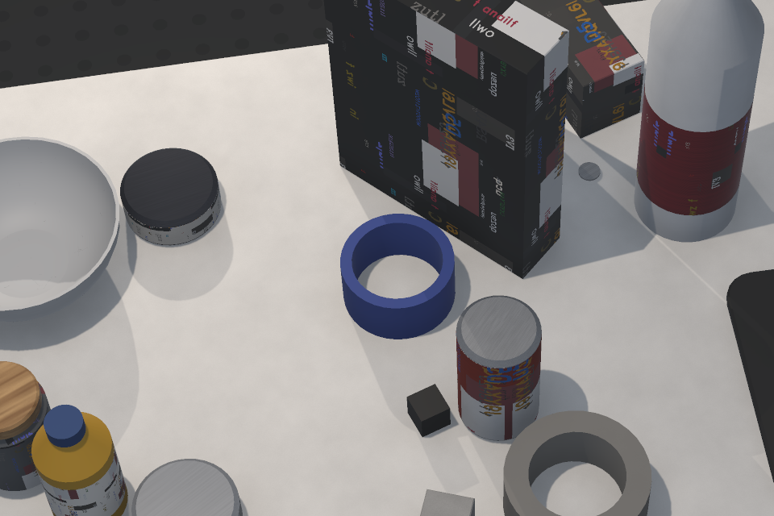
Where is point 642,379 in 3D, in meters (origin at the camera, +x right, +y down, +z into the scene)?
(0.210, 0.100, 1.748)

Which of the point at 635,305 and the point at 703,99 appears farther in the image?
the point at 635,305

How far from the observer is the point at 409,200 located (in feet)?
6.045

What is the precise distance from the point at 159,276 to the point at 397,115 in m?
0.254

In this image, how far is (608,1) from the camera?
2.946m

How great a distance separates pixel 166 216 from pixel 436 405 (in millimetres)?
295

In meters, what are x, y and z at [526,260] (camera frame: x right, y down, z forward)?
(0.117, 0.002, 1.790)

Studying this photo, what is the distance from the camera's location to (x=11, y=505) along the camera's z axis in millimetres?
1706

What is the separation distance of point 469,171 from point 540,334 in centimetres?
17.2

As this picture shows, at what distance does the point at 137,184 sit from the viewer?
1.837m

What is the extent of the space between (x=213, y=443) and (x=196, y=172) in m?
0.252

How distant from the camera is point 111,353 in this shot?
5.850 ft

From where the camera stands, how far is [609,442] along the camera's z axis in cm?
166.2

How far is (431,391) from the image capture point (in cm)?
172.0

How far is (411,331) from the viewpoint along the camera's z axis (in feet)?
5.813

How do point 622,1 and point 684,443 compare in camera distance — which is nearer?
point 684,443
